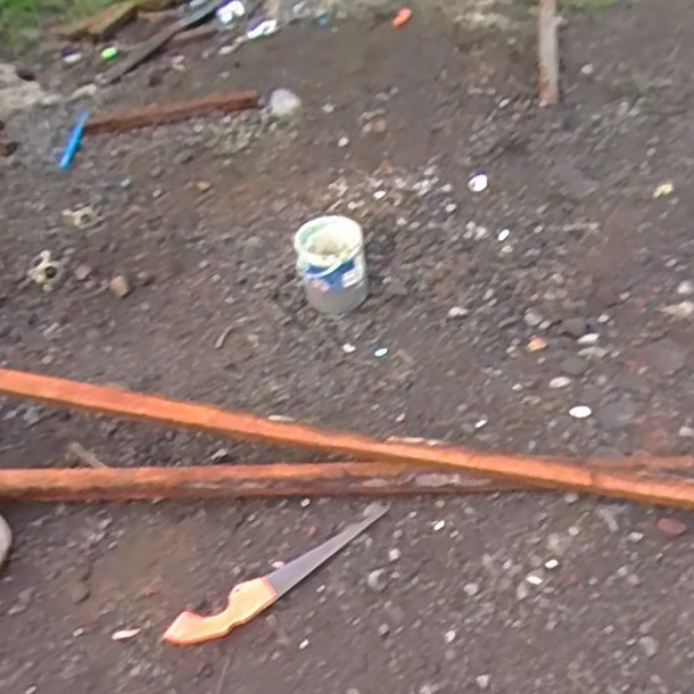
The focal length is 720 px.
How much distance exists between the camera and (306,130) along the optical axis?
7.602 feet

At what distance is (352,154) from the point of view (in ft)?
7.44

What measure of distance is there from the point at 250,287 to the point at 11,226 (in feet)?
2.89

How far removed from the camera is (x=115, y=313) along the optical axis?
6.740 ft

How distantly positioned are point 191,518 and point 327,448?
334mm

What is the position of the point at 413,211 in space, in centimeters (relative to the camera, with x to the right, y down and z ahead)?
(19.3, -39.3, 208.4)

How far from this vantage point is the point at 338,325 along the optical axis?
1872 mm

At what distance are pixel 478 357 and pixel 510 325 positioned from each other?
0.13 metres

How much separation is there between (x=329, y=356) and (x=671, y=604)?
0.94 metres

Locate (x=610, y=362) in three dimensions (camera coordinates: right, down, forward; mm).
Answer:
(604, 35, 1652)

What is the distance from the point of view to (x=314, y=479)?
5.130 feet

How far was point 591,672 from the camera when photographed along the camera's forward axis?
4.128ft

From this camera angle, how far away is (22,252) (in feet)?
7.52

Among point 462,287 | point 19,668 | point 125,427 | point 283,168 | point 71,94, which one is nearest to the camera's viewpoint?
point 19,668

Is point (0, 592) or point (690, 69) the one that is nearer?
point (0, 592)

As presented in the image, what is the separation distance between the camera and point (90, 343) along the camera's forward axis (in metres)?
2.03

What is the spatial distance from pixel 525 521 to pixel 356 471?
36.4cm

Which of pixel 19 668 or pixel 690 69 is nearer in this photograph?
pixel 19 668

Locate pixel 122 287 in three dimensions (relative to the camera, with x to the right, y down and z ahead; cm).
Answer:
(-65.4, -17.4, 209.5)

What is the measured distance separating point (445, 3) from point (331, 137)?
769 mm

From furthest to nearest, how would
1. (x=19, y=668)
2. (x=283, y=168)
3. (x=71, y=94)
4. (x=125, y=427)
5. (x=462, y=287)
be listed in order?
1. (x=71, y=94)
2. (x=283, y=168)
3. (x=462, y=287)
4. (x=125, y=427)
5. (x=19, y=668)

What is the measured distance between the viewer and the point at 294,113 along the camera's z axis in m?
2.35
